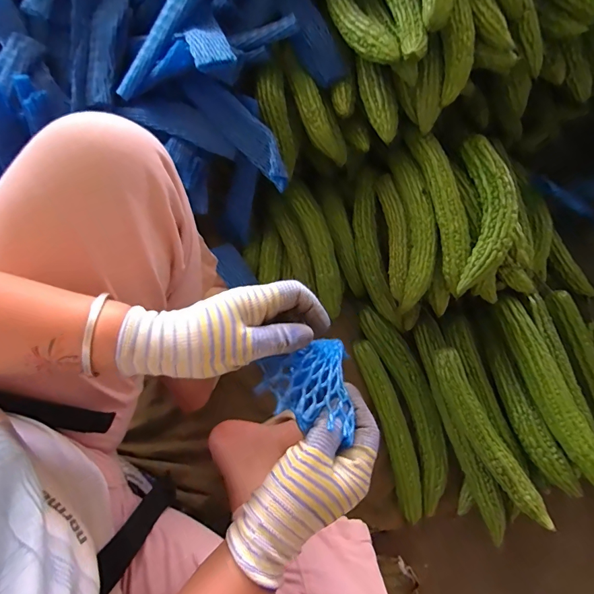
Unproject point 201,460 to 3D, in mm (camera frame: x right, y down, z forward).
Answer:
(-157, 269, 625)

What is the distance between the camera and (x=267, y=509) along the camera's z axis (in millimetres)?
268

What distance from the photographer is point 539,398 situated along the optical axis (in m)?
0.555

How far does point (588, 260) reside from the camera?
0.769m

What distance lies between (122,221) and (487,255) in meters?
0.450

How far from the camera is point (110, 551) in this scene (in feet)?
1.030

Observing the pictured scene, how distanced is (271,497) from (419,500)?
423 mm

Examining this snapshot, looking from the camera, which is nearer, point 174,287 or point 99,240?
point 99,240

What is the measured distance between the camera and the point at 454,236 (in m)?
0.548

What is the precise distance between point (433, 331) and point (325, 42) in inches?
19.68

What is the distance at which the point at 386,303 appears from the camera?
65.1 centimetres

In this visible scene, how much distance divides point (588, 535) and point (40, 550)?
742 millimetres

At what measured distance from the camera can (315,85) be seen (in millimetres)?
606

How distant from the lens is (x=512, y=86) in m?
0.632

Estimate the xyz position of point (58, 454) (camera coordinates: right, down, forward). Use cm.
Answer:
(-20.8, 13.8, 33.3)

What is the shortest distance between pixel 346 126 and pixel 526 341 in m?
0.443

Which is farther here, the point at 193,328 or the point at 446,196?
the point at 446,196

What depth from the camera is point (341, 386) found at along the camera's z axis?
12.59 inches

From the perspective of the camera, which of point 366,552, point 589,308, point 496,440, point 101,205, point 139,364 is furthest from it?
point 589,308

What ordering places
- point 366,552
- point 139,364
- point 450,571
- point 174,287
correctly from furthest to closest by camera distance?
1. point 450,571
2. point 366,552
3. point 174,287
4. point 139,364

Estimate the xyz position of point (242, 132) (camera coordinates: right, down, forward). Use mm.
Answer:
(-84, -251, 583)

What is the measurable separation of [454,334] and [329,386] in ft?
1.296

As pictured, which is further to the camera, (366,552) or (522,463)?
(522,463)
